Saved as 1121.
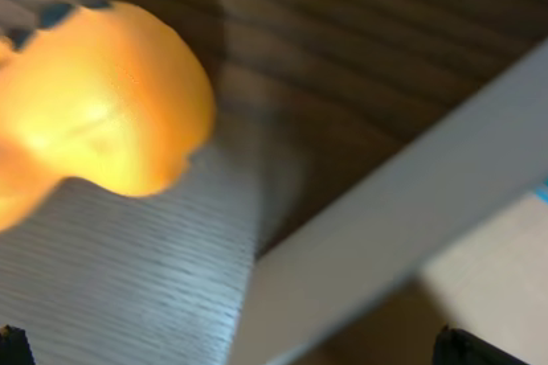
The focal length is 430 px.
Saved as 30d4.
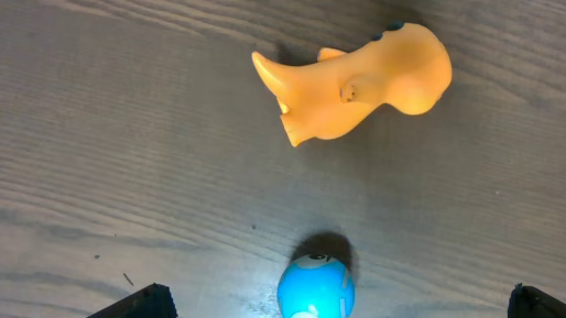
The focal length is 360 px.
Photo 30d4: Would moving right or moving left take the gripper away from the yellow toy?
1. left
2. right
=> 1
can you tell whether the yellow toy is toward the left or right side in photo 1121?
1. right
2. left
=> 2
